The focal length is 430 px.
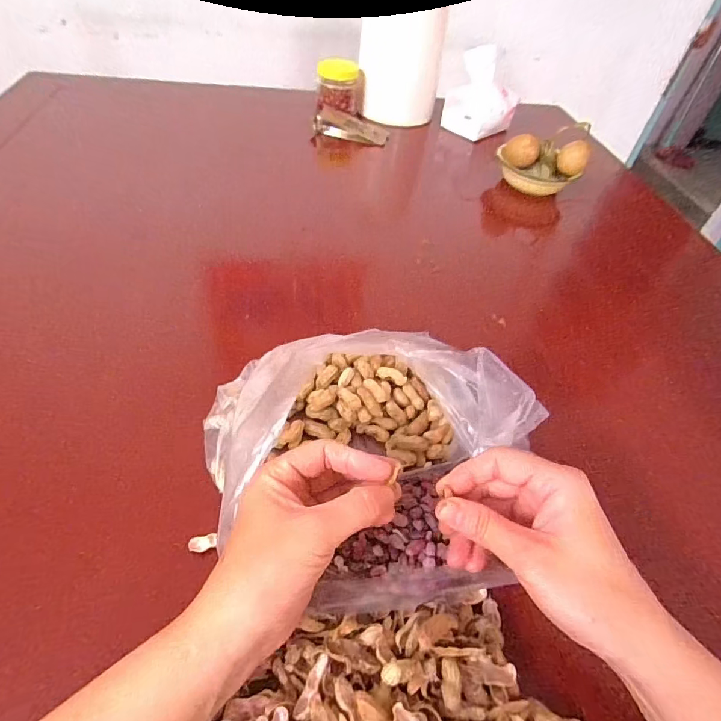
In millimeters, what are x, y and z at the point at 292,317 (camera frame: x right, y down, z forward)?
(-139, -87, 865)

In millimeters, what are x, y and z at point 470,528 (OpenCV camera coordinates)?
(63, 96, 244)

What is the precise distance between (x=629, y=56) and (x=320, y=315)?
1.26m

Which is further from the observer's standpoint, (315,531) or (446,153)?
(446,153)

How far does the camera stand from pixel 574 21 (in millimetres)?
1207

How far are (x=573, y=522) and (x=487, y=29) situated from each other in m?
1.49

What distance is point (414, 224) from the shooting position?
99.2 cm

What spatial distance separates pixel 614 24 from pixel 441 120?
2.707 ft

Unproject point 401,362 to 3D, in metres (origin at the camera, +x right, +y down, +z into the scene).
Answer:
(0.036, 0.001, 0.379)

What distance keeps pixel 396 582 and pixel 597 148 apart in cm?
92.1

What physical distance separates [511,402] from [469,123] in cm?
69.9

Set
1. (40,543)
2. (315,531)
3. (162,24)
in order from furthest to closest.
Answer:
(162,24) > (40,543) > (315,531)

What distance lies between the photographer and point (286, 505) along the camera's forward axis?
0.23 metres

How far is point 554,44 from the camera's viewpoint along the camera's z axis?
1.25m

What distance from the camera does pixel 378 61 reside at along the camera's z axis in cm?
79.1

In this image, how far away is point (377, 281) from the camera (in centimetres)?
89.0

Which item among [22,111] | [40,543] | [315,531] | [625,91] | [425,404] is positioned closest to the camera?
[315,531]

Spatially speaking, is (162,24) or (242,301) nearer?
(242,301)

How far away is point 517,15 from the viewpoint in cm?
120.8

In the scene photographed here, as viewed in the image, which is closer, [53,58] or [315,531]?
[315,531]

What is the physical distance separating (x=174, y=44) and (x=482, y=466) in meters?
1.48

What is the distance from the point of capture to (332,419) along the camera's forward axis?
359mm

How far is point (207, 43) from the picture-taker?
1.22 metres
